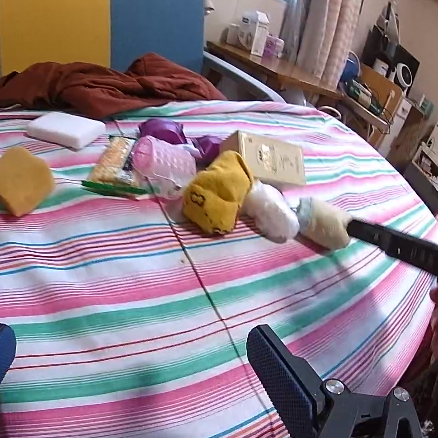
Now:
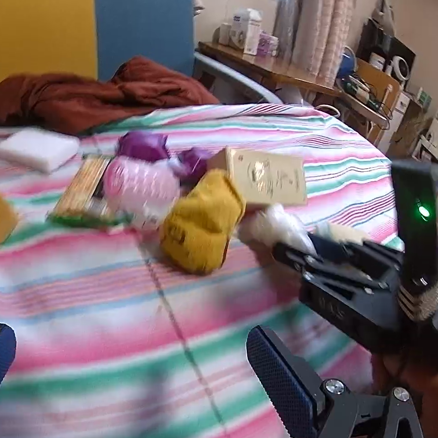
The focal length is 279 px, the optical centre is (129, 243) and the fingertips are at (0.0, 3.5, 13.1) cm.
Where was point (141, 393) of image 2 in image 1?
[170, 329]
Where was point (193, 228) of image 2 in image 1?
[211, 194]
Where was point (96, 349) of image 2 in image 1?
[129, 291]
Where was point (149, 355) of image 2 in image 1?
[176, 297]
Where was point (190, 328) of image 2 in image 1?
[210, 277]
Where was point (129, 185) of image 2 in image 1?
[157, 157]
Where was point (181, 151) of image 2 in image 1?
[195, 138]
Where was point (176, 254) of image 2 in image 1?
[197, 216]
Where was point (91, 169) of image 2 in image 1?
[118, 147]
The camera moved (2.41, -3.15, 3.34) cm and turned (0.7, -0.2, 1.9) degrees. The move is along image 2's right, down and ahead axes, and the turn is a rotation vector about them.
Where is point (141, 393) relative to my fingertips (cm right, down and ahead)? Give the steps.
Match in image 1: (170, 329)
Lens distortion: too large to triangulate
Depth ≈ 15.4 cm
Right of the camera ≈ 0.7 cm
Down from the camera ≈ 9.2 cm
Offset = (right, down, depth) − fingertips = (0.7, 9.2, 15.4) − (0.0, 3.5, 13.1) = (0.7, 5.7, 2.3) cm
Between the fingers? no
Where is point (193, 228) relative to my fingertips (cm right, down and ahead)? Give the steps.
Match in image 1: (211, 194)
Lens distortion: too large to triangulate
Depth ≈ 20.0 cm
Right of the camera = (x − centre x) × depth / focal length = (193 − 129) × 20.0 / 279 = 4.6 cm
Down from the camera = (y − centre y) × depth / focal length = (228 − 243) × 20.0 / 279 = -1.1 cm
Offset = (right, down, depth) − fingertips = (4.6, -1.1, 20.0) − (0.0, 3.5, 13.1) = (4.6, -4.6, 6.9) cm
Between the fingers? no
